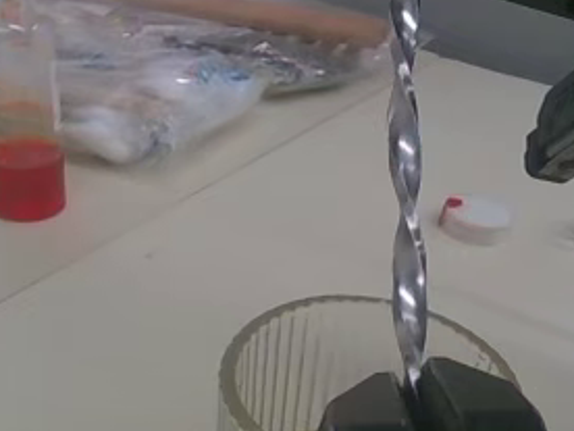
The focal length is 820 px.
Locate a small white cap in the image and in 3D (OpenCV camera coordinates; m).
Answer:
(475, 217), at (0.100, 0.001, 0.429)

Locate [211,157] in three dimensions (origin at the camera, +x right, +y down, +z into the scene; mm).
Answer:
(-44, -33, 490)

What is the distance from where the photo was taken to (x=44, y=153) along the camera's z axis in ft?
1.314

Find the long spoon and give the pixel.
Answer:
(402, 132)

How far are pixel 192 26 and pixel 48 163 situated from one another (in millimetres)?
227

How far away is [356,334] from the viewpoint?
0.205 metres

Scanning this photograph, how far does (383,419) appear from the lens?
2.89 inches

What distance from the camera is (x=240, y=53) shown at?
1.828 ft

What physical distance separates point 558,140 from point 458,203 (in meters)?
0.268

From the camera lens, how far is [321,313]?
0.201m

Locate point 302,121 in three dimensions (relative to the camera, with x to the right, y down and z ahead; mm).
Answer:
(11, -60, 550)

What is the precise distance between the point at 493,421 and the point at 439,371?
1.2cm

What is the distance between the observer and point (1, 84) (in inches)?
15.14

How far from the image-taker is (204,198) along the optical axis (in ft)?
1.459

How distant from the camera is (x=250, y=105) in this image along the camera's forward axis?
20.26 inches
